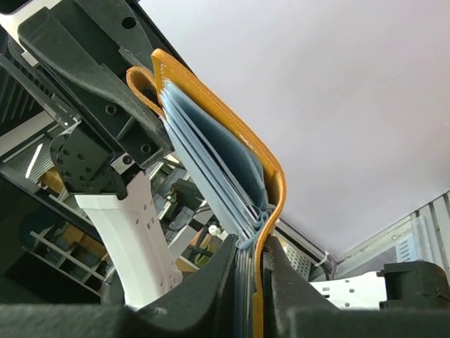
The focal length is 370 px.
From the end effector fingertips to the yellow cover at pixel column 170, row 70 it is 73 millimetres.
